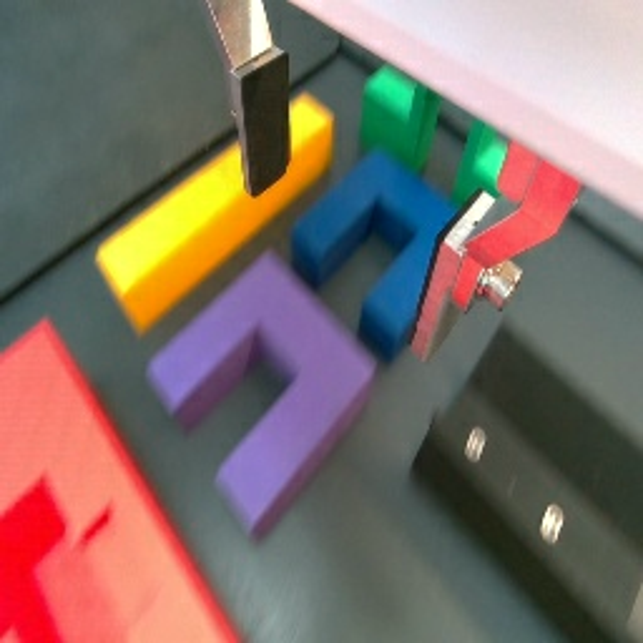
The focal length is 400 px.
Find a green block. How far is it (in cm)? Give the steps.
Pixel: (398, 111)
Edges: (361, 101), (433, 132)
Size in the image = √((433 − 361)² + (132 − 101)²) = 78 px
True size ≈ 6.6 cm
Depth = focal length × true size ÷ size in the image = 400 × 6.6 ÷ 78 = 33.8 cm
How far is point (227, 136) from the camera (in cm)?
38.0
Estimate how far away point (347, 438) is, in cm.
25.2
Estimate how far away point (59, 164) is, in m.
0.300
